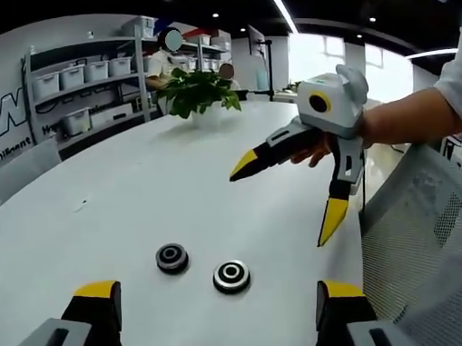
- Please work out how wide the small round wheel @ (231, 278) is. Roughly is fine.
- I'd put it at 4 cm.
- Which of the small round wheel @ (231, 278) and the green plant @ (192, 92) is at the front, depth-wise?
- The small round wheel, it seems.
